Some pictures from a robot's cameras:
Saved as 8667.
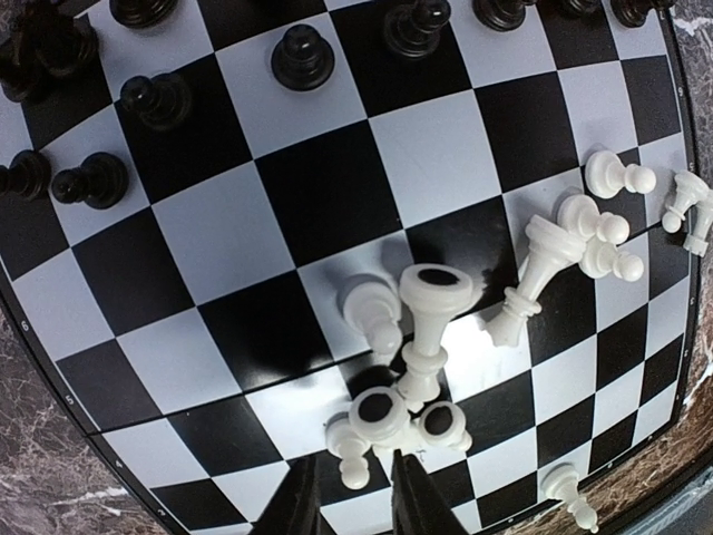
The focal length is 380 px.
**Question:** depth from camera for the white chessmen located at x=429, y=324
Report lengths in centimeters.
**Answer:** 9.8 cm

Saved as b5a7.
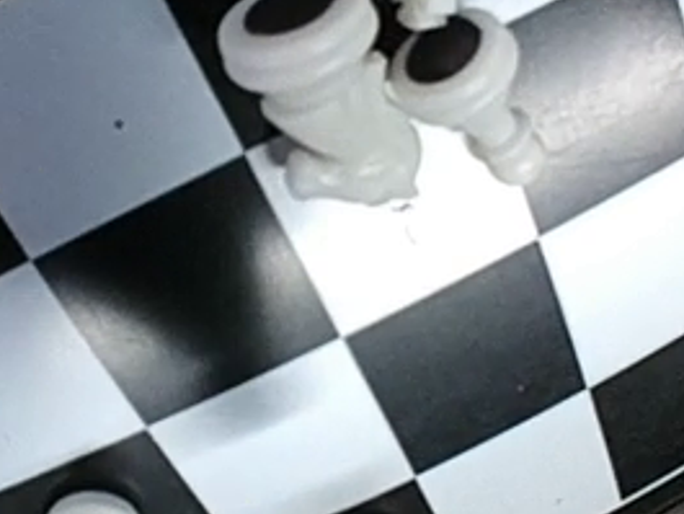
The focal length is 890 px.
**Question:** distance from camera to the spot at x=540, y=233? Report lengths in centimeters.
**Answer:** 12.6 cm

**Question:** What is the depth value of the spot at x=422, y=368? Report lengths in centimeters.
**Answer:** 13.2 cm

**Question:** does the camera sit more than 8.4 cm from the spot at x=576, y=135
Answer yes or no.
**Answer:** Yes

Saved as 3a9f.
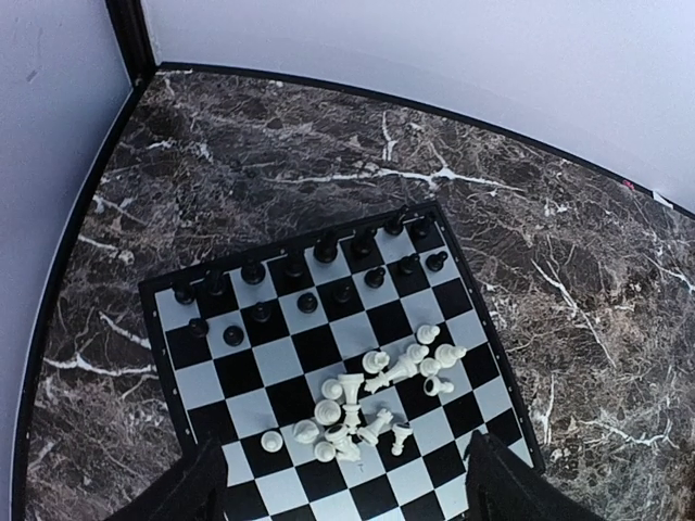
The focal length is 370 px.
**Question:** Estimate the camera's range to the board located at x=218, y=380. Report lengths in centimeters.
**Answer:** 26.2 cm

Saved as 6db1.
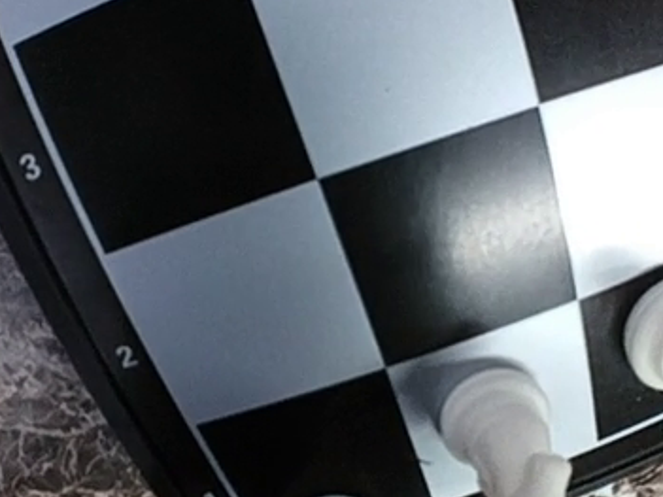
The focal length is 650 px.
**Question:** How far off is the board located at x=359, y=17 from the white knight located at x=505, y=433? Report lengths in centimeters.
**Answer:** 6.0 cm

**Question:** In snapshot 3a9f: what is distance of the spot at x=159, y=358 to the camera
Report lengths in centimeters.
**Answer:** 26.0 cm

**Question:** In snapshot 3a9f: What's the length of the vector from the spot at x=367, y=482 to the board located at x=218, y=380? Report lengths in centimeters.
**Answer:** 13.8 cm

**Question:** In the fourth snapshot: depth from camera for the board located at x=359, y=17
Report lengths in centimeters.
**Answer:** 7.7 cm

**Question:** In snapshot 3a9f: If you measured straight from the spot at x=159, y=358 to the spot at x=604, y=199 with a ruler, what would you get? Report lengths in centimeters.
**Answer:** 56.1 cm

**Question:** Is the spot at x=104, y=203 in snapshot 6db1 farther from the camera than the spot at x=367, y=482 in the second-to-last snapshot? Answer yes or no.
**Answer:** No

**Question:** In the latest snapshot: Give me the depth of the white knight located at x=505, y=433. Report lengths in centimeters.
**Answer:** 8.9 cm

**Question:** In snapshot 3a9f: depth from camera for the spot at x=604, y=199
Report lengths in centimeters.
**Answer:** 42.5 cm

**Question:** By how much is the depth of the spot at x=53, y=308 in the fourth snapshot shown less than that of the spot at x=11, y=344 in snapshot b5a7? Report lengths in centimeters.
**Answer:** 2.6 cm

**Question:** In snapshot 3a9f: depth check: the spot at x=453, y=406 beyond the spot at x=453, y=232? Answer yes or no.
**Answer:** No

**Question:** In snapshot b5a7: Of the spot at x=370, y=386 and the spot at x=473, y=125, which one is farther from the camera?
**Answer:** The spot at x=370, y=386

